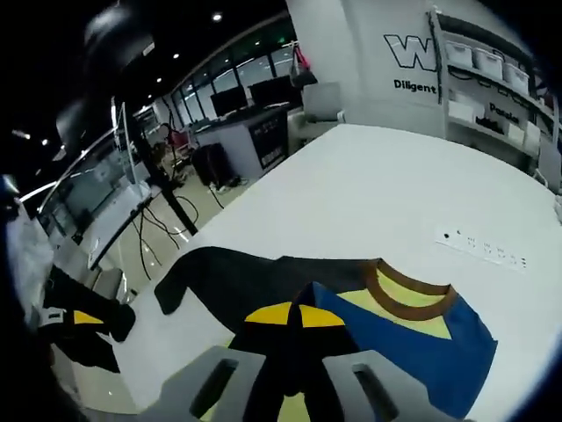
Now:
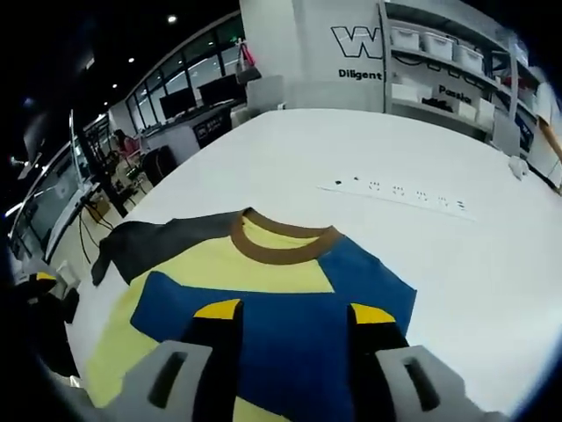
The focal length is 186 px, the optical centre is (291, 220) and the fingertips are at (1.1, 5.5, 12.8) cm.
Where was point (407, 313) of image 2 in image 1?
[490, 357]
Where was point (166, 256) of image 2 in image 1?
[281, 298]
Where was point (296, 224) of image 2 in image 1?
[421, 280]
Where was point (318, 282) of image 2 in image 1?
[443, 335]
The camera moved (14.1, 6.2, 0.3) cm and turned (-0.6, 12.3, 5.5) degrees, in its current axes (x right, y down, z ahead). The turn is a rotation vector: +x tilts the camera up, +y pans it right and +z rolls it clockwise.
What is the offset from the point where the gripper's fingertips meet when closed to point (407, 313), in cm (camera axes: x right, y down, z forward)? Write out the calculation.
Same point in image 1: (490, 357)
Lens distortion: too large to triangulate
Estimated depth ~ 13.4 cm
Right of the camera ~ 10.9 cm
Down from the camera ~ 8.8 cm
Offset = (right, down, depth) - fingertips = (10.9, 8.8, 13.4) - (1.1, 5.5, 12.8) = (9.8, 3.3, 0.6) cm
If I closed now, would that point be between the fingertips? no
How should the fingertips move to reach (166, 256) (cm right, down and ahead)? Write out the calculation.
Same point in image 1: (281, 298)
Lens distortion: too large to triangulate
Estimated depth ~ 22.9 cm
Right of the camera ~ -18.8 cm
Down from the camera ~ 5.4 cm
Offset = (right, down, depth) - fingertips = (-18.8, 5.4, 22.9) - (1.1, 5.5, 12.8) = (-19.9, -0.1, 10.1) cm
If I closed now, would that point be between the fingertips? no
